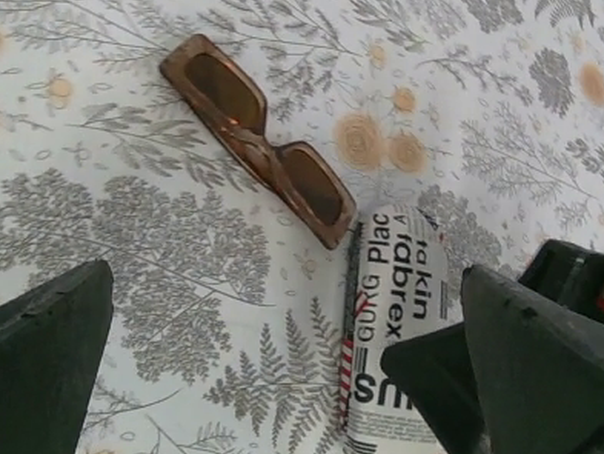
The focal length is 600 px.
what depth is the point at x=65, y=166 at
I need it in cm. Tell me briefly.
Roughly 30.4 cm from the viewpoint.

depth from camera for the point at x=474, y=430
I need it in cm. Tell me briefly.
25.6 cm from the camera.

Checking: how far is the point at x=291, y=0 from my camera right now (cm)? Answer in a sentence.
The point at x=291, y=0 sits about 39.1 cm away.

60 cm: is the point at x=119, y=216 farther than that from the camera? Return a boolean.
false

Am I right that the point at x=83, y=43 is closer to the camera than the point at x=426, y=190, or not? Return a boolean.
true

